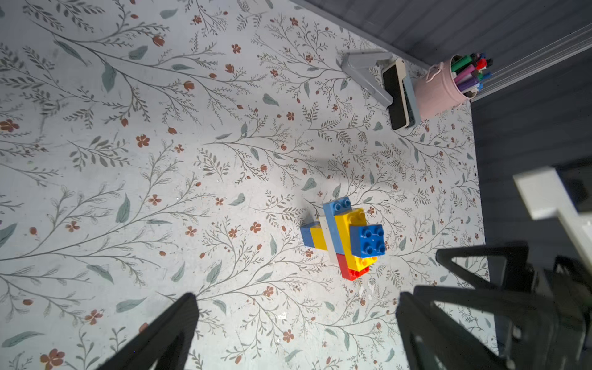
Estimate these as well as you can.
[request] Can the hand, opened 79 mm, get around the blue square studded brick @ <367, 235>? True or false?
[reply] True.
